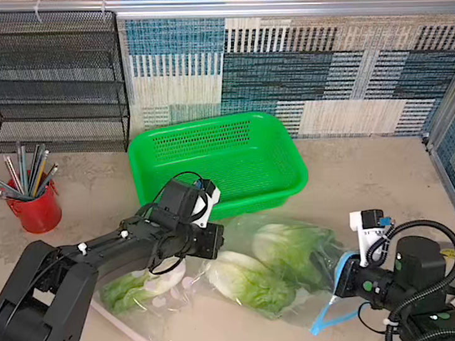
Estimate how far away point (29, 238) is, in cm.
105.8
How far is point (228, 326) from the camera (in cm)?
92.5
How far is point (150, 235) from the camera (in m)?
0.714
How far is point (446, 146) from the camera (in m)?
1.219
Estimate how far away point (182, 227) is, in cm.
83.5
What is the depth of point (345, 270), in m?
0.740
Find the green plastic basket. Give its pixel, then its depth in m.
(247, 160), 1.190 m
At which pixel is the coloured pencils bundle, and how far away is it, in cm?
(36, 180), 102.3 cm
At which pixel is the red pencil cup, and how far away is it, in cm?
(40, 214), 106.0 cm
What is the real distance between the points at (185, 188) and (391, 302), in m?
0.362
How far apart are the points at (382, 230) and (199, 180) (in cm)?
33.0
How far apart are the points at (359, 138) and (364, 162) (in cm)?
10.2
